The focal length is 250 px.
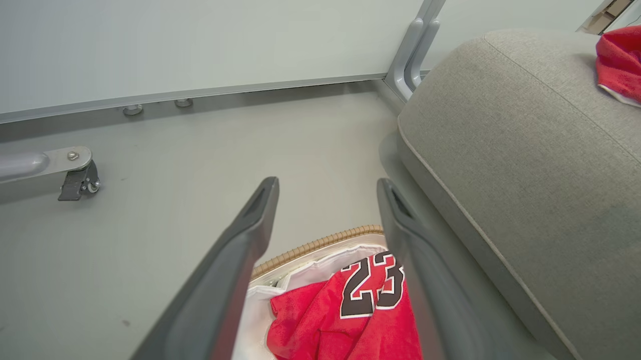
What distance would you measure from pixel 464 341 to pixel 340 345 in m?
0.290

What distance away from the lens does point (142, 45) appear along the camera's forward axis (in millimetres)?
392

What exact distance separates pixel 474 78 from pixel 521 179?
164mm

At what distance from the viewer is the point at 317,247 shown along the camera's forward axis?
0.298 m

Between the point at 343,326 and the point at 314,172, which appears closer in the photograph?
the point at 343,326

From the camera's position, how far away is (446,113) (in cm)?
41.2

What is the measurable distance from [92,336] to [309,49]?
0.617m

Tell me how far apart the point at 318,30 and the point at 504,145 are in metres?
0.412

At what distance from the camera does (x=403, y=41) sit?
0.645m

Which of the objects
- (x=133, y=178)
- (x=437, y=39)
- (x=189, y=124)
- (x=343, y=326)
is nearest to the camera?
(x=343, y=326)

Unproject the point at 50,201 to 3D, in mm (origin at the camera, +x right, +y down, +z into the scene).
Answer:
(-452, 50, 384)

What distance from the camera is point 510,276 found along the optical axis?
0.386 metres

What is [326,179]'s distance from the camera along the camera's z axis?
542mm

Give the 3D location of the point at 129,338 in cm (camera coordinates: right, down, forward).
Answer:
(-25.9, 22.7, 31.5)

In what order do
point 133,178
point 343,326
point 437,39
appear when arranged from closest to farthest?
point 343,326, point 133,178, point 437,39

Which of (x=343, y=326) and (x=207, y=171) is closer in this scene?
(x=343, y=326)

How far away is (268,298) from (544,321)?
422mm

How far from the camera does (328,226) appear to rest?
0.478 metres

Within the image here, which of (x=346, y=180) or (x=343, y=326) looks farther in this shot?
(x=346, y=180)

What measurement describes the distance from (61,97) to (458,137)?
2.212ft

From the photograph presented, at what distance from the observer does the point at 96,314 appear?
0.319m

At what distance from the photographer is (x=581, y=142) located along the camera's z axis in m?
0.286

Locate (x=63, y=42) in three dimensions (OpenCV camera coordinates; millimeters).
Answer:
(-381, -192, 336)
